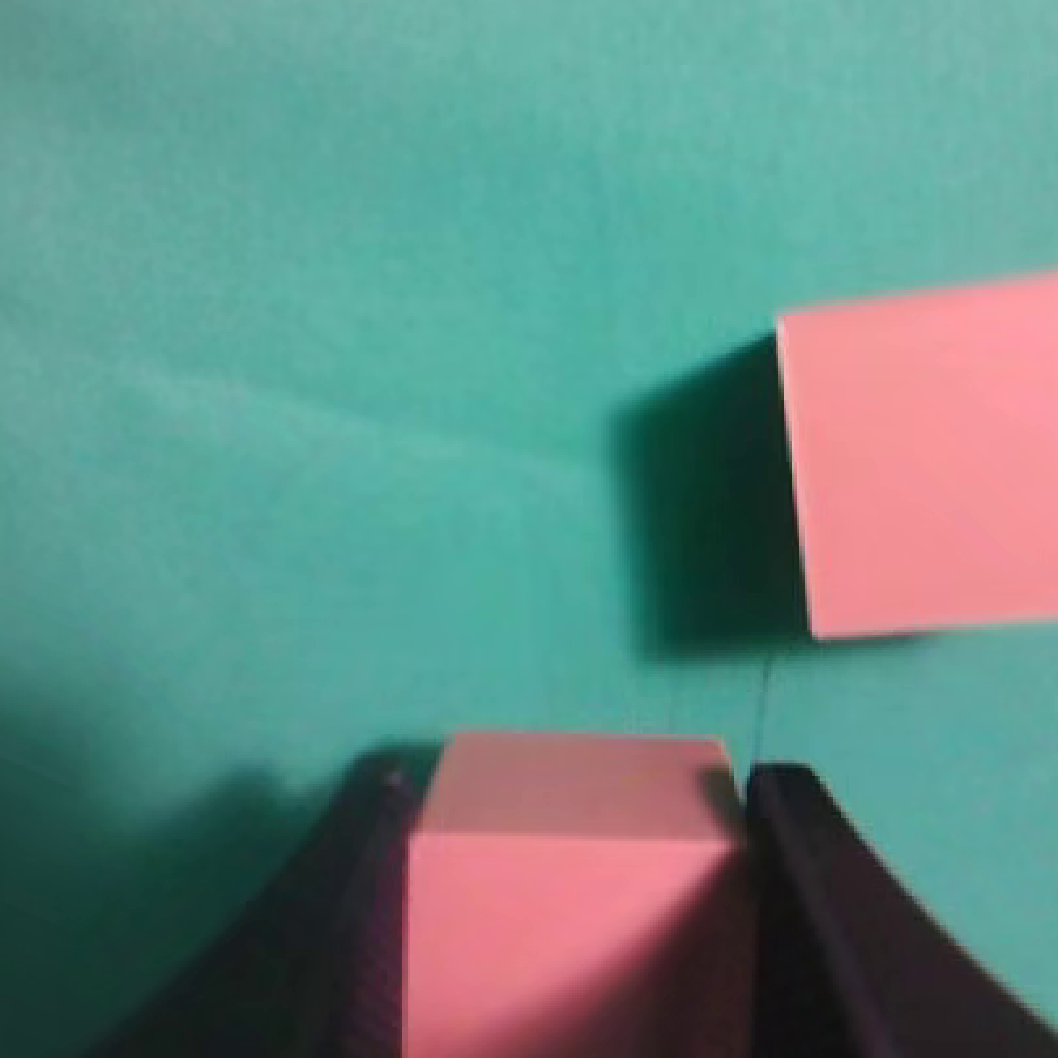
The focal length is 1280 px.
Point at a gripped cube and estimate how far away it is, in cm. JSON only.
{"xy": [576, 892], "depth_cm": 10.6}
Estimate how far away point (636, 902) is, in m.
0.106
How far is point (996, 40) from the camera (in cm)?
14.0
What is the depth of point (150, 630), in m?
0.170
